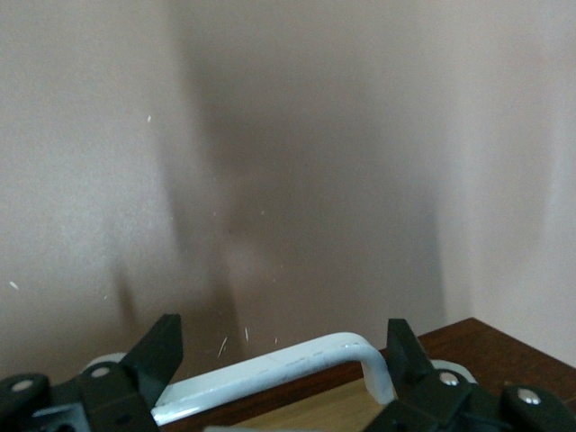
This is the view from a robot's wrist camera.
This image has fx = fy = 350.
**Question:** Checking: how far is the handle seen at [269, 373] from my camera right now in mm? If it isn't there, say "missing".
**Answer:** 131

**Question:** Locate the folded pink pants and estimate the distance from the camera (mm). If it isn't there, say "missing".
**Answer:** missing

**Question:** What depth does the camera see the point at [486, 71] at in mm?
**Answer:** 303

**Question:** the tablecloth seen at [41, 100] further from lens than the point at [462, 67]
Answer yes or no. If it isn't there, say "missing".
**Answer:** missing

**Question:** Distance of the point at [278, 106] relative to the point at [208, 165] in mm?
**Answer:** 69

